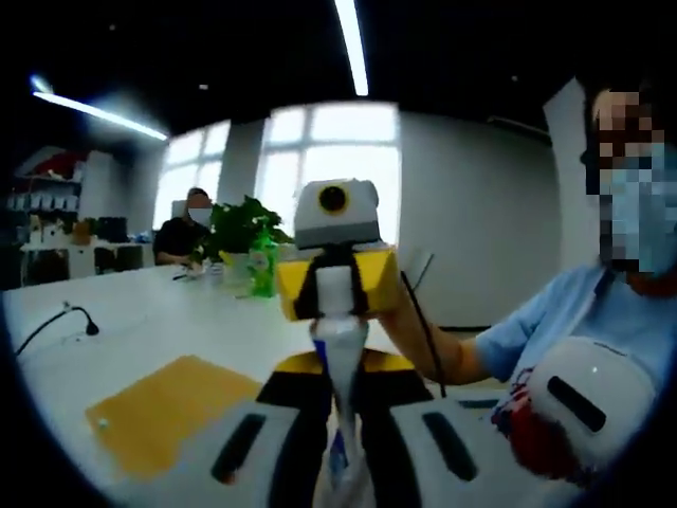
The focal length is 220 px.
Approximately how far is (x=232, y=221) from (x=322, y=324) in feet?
2.808

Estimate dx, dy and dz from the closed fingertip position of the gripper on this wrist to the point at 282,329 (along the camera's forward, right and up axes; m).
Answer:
(0.334, -0.135, -0.123)

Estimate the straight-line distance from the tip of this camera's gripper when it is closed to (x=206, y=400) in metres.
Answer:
0.188

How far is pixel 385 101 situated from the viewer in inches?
88.80

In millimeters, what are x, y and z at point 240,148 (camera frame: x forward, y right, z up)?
(2553, -1424, 1412)

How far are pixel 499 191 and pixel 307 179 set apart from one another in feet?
7.582

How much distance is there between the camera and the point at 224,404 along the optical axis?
0.167m

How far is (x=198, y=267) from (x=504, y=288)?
2886 millimetres

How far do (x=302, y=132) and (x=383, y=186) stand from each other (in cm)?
124.5

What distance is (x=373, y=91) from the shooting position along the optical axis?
2.294 meters

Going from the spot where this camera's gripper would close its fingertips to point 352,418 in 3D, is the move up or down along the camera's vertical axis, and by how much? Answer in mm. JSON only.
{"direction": "down", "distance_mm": 32}

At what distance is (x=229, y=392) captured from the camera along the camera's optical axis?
190mm

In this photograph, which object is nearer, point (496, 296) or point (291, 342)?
point (291, 342)

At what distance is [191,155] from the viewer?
8.945 feet

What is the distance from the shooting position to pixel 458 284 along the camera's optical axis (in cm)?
222.9

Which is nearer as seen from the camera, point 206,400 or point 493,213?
point 206,400

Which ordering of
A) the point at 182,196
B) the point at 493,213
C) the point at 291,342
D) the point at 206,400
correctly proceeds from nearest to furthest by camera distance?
the point at 206,400, the point at 291,342, the point at 493,213, the point at 182,196

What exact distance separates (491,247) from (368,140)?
1880 millimetres

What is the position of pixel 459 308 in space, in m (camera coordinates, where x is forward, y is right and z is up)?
(2.240, 1.322, -0.650)

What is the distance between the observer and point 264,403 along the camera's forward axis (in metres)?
0.063

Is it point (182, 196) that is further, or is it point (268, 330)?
point (182, 196)

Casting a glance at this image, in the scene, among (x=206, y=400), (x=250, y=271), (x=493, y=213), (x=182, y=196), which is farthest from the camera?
(x=182, y=196)

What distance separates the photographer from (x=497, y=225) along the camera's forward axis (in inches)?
82.81

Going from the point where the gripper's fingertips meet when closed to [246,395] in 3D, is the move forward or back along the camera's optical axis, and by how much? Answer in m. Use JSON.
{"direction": "forward", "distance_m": 0.068}

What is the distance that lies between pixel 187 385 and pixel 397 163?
252.7 cm

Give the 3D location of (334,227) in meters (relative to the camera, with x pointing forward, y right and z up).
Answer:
(0.191, -0.009, 0.022)

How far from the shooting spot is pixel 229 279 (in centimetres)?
69.7
